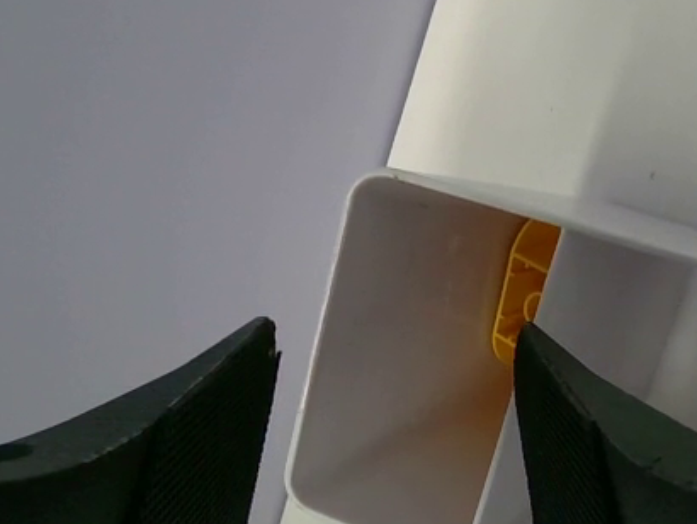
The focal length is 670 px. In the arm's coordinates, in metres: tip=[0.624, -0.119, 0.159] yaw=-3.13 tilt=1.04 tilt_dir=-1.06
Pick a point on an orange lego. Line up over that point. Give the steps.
Orange lego: pixel (522, 288)
Where the gripper would land: (638, 296)
Gap right in the picture ≈ -0.018 m
Gap up in the picture ≈ 0.005 m
Picture right, in the arm's axes = (cos(yaw), sin(yaw)) = (cos(-3.13), sin(-3.13)) = (-1.000, -0.012)
Picture up, in the arm's axes = (-sin(yaw), cos(yaw)) = (0.012, -1.000)
Move = gap right × picture right + gap up × picture up = -0.018 × (-1.000, -0.012) + 0.005 × (0.012, -1.000) = (0.018, -0.005) m
Goal = tip + move = (0.624, -0.119) + (0.018, -0.005) = (0.642, -0.124) m
Length of the move = √(0.018² + (-0.005)²) = 0.019 m
Lined up to begin with (within 0.02 m)? 0.019 < 0.02, so yes
